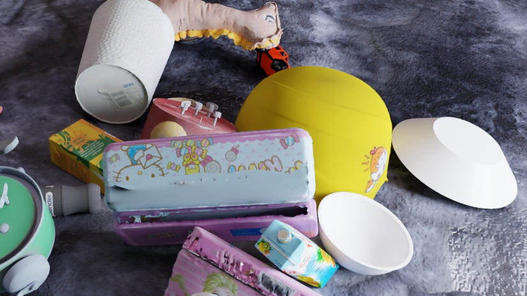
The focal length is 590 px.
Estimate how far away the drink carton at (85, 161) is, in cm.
74.5
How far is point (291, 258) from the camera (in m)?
0.565
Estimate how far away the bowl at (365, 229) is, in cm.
65.1
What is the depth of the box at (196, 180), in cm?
59.7
